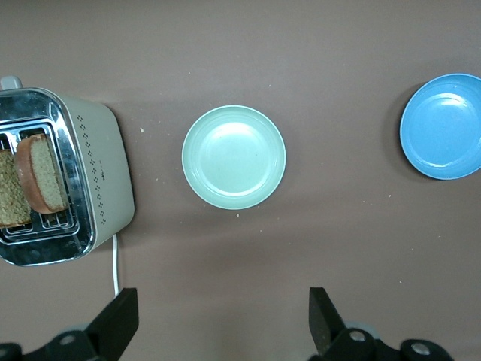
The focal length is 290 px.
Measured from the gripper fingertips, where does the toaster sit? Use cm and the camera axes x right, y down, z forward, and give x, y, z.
-22.5, -14.3, 25.5
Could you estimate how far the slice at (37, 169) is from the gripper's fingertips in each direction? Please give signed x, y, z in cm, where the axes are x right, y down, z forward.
-24.9, -8.0, 20.1
